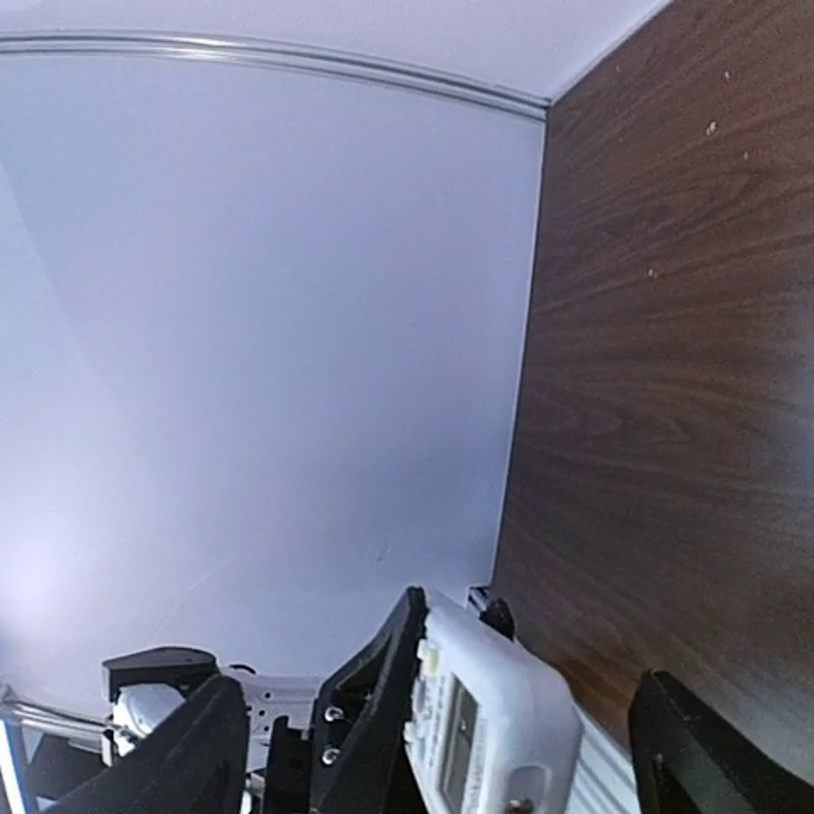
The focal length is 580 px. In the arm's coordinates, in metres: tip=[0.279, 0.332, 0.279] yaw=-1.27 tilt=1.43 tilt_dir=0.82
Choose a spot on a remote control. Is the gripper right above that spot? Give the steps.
Remote control: pixel (499, 730)
Going straight down, the gripper lands at: (510, 710)
Offset right in the picture ≈ -0.001 m
Offset up in the picture ≈ -0.004 m
Picture right, in the arm's axes = (cos(yaw), sin(yaw)) = (cos(-1.27), sin(-1.27)) = (0.296, -0.955)
Picture up, in the arm's axes = (-sin(yaw), cos(yaw)) = (0.955, 0.296)
Move = offset right × picture right + offset up × picture up = -0.001 × (0.296, -0.955) + (-0.004) × (0.955, 0.296) = (-0.004, 0.000) m
New position = tip + move = (0.279, 0.332) + (-0.004, 0.000) = (0.275, 0.332) m
Distance to move = √((-0.004)² + 0.000²) = 0.004 m
Lined up (within 0.02 m)? 0.004 < 0.02, so yes
